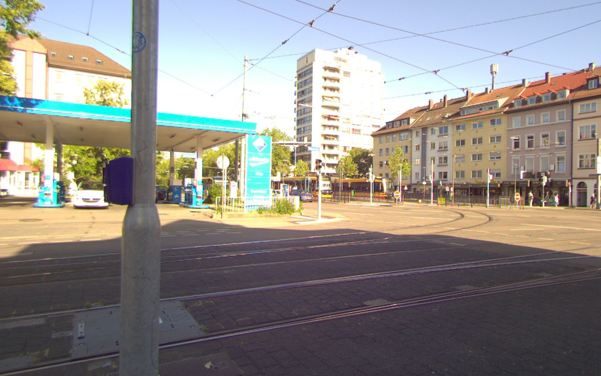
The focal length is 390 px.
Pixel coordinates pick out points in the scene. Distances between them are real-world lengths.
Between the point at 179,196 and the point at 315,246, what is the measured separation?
25371 millimetres

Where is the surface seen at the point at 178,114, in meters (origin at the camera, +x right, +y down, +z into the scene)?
(-6.86, -3.97, 22.08)

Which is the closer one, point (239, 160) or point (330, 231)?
point (330, 231)

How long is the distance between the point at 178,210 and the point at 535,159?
56394 millimetres

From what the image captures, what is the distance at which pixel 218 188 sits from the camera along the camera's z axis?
35115mm

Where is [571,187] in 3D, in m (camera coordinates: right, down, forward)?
(38.03, -0.13, 53.59)

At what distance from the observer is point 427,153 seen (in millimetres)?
76724

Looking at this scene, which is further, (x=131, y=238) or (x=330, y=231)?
(x=330, y=231)

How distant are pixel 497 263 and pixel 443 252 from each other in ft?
4.04

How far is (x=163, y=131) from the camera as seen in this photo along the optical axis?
84.7 feet

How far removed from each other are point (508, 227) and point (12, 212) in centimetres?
1945

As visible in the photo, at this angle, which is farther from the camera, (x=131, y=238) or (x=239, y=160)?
(x=239, y=160)

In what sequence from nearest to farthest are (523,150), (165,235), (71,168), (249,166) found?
(165,235) → (249,166) → (71,168) → (523,150)

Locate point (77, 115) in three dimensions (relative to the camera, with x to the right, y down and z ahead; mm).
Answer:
(-11242, -3525, 20002)

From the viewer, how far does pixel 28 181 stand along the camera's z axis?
47119 millimetres

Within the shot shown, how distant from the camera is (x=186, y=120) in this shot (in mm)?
22330

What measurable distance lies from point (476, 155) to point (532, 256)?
68.7m

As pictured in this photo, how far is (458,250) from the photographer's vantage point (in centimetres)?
853

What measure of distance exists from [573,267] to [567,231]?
752 centimetres

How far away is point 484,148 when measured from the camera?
215 ft

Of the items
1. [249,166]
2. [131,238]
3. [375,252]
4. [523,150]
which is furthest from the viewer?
[523,150]

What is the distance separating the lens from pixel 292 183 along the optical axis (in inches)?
2291

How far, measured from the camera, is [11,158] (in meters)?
46.9
